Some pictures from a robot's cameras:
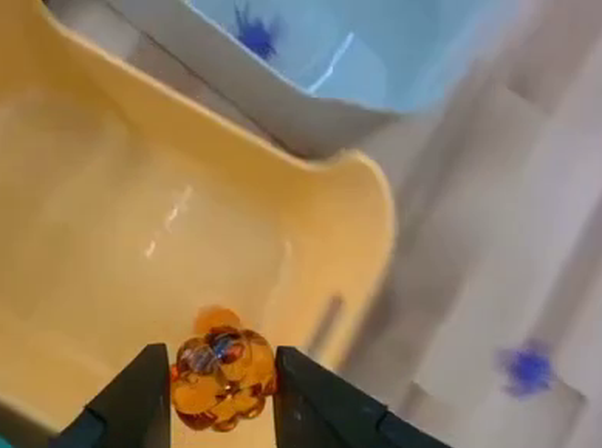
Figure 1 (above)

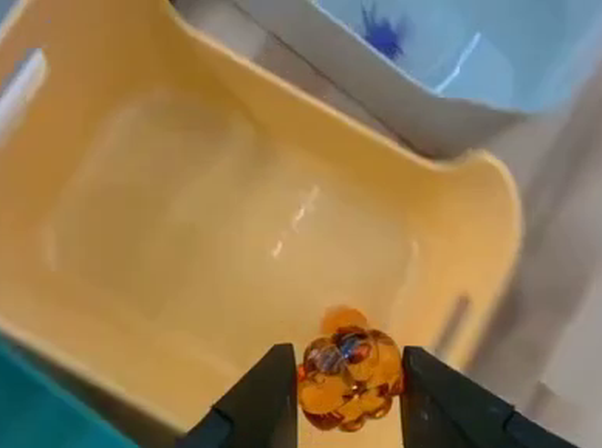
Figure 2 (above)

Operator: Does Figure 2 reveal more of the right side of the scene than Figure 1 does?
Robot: no
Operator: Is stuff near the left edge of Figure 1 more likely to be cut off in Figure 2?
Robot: no
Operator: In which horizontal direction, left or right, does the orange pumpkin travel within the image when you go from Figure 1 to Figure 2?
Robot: right
